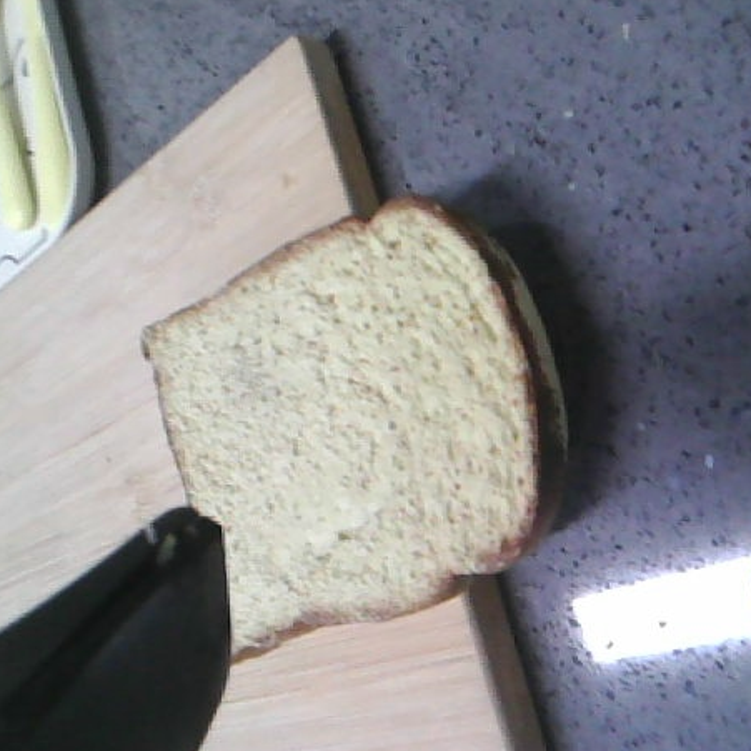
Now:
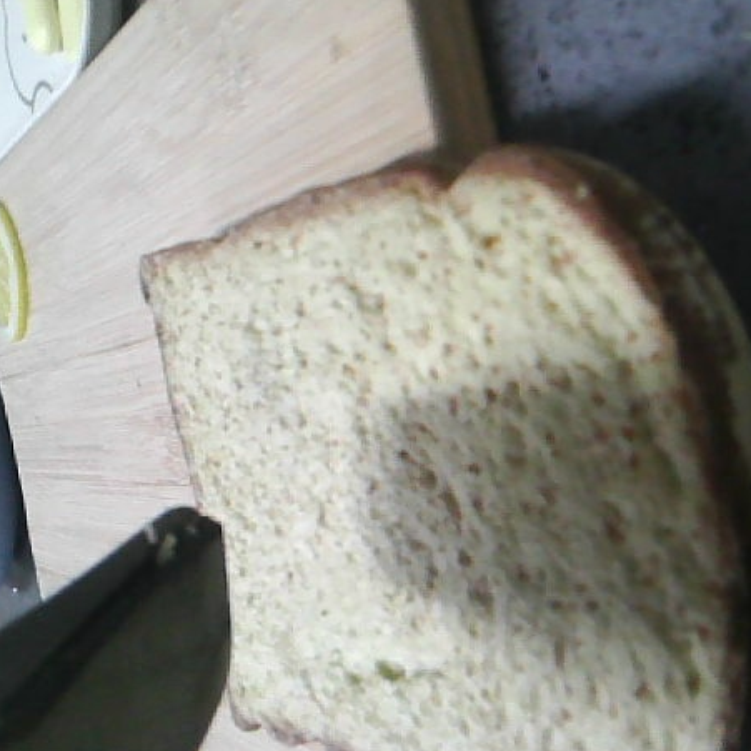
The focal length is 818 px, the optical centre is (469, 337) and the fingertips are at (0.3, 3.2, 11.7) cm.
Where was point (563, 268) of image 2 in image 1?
[432, 247]
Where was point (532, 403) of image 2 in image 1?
[422, 321]
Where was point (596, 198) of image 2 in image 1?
[444, 210]
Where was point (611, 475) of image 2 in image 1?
[466, 342]
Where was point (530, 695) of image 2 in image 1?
[437, 486]
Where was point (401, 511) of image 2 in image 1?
[351, 416]
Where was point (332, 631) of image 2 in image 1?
[305, 528]
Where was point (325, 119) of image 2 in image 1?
[279, 221]
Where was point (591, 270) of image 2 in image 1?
[445, 244]
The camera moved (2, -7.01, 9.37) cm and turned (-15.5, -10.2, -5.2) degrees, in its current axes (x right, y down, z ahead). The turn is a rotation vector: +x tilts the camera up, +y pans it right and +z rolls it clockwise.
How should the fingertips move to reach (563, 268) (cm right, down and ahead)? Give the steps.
Match in image 1: (432, 247)
Lens distortion: small
Without the rotation = (432, 247) rotated by (15.5, 10.2, 5.2) degrees = (601, 12)
Disparity in y = 12 − 268 = -256 px
Pixels from centre = 12 − 337 = -325 px
Depth = (focal length × move down − pixels from centre × move ahead) ÷ disparity = (818 × (-7.01) − (-325) × 9.37) ÷ (-256) = (-5734.18 − (-3045.25)) ÷ (-256) = -2688.93 ÷ (-256) = 10.5 cm
Right of the camera = (x − centre x) × depth ÷ focal length = (563 − 469) × 10.5 ÷ 818 = 1.2 cm
Down from the camera = (y − centre y) × depth ÷ focal length = (268 − 337) × 10.5 ÷ 818 = -0.9 cm
From the fingertips = (right, down, depth) − fingertips = (1.2, -0.9, 10.5) − (0.3, 3.2, 11.7) = (0.9, -4.1, -1.2) cm
Would closing now pinch that exact spot? no
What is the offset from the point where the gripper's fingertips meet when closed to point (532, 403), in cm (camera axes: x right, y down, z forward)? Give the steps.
Match in image 1: (422, 321)
Lens distortion: small
Without the rotation = (422, 321) rotated by (15.5, 10.2, 5.2) degrees = (582, 94)
Disparity in y = 94 − 403 = -309 px
Pixels from centre = 94 − 337 = -243 px
Depth = (focal length × move down − pixels from centre × move ahead) ÷ disparity = (818 × (-7.01) − (-243) × 9.37) ÷ (-309) = (-5734.18 − (-2276.91)) ÷ (-309) = -3457.27 ÷ (-309) = 11.2 cm
Right of the camera = (x − centre x) × depth ÷ focal length = (532 − 469) × 11.2 ÷ 818 = 0.9 cm
Down from the camera = (y − centre y) × depth ÷ focal length = (403 − 337) × 11.2 ÷ 818 = 0.9 cm
From the fingertips = (right, down, depth) − fingertips = (0.9, 0.9, 11.2) − (0.3, 3.2, 11.7) = (0.6, -2.3, -0.5) cm
Would closing now pinch that exact spot? no
